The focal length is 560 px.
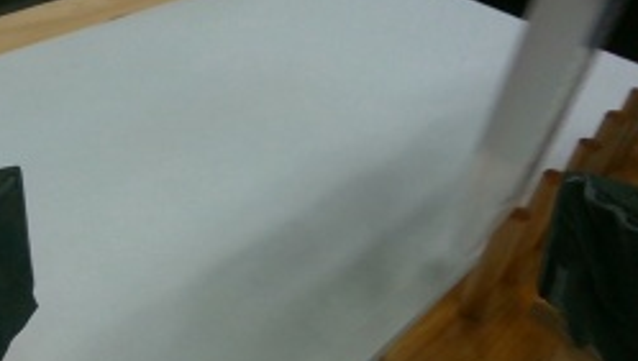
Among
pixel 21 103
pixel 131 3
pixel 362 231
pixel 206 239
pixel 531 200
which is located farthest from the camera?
pixel 131 3

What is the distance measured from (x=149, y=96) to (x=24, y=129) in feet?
0.265

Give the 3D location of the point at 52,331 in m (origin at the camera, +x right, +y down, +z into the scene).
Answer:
(-0.109, 0.062, 0.215)

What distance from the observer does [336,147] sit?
1.108 feet

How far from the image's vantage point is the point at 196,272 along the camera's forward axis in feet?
0.823

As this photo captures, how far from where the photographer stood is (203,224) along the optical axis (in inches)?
10.78

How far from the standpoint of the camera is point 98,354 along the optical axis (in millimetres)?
212

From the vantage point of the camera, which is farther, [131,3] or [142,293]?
[131,3]

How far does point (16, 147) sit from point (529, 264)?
27.0 centimetres

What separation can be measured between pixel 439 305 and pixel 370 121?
0.152 m

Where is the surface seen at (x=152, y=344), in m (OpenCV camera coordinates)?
(-0.068, 0.067, 0.220)

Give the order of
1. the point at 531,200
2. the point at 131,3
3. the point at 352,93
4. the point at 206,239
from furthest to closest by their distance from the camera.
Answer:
the point at 131,3 > the point at 352,93 > the point at 206,239 > the point at 531,200

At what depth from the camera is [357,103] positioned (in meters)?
0.376

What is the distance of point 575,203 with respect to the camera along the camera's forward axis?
8.6cm

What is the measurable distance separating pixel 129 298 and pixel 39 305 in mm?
38

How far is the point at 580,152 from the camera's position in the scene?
24.1cm

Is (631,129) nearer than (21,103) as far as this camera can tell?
Yes

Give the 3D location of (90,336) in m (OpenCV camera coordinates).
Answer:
(-0.093, 0.064, 0.217)

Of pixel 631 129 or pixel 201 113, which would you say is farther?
pixel 201 113

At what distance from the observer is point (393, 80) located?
406mm

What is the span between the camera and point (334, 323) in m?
0.244

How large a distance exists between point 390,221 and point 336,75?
143 mm
